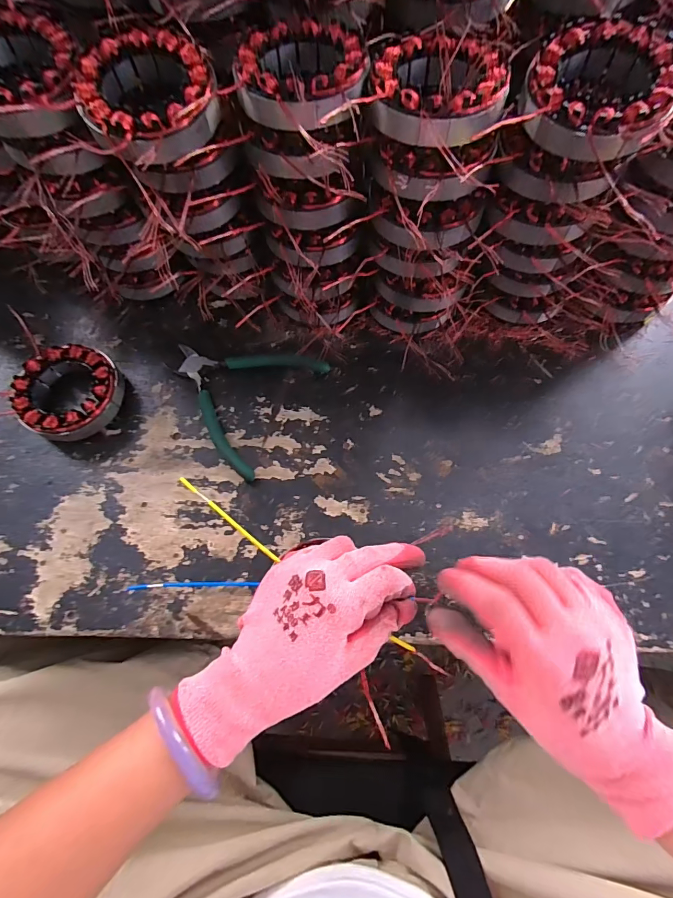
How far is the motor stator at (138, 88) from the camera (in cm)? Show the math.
Edge pixels: (75, 99), (219, 99)
Real span ≈ 9.4 cm
Apparent span = 219 − 75 = 144 px
Focal length ≈ 410 px
Depth = focal length × real span ÷ apparent span = 410 × 9.4 ÷ 144 = 26.8 cm
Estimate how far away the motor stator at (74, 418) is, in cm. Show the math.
Edge pixels: (8, 393), (125, 393)
Real span ≈ 10.6 cm
Apparent span = 125 − 8 = 117 px
Depth = focal length × real span ÷ apparent span = 410 × 10.6 ÷ 117 = 37.1 cm
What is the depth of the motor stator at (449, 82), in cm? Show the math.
Edge pixels: (369, 87), (509, 87)
Real span ≈ 9.0 cm
Apparent span = 509 − 369 = 140 px
Depth = focal length × real span ÷ apparent span = 410 × 9.0 ÷ 140 = 26.4 cm
